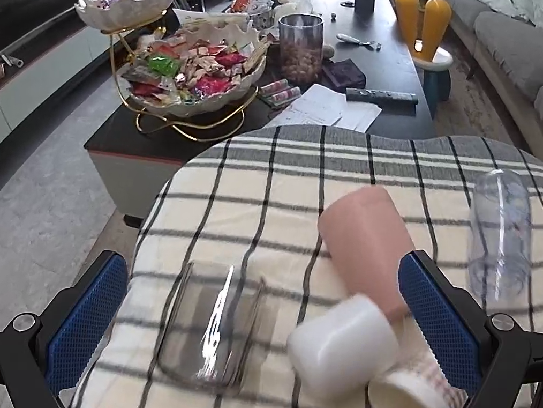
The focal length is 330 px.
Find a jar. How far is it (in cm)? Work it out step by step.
Position in the image: (300, 47)
Opposite edges: (279, 51), (322, 51)
Size in pixels = 322 - 279 = 43 px
True size: about 9.2 cm
Depth = focal length * true size / size in pixels = 330 * 9.2 / 43 = 70.6 cm
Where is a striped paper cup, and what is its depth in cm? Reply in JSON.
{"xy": [415, 396], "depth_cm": 14.6}
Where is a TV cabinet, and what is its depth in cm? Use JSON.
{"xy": [0, 96], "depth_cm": 102.4}
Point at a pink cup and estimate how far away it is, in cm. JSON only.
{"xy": [367, 240], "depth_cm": 24.6}
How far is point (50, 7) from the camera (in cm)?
150.7
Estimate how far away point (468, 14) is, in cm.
138.1
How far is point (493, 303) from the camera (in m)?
0.24
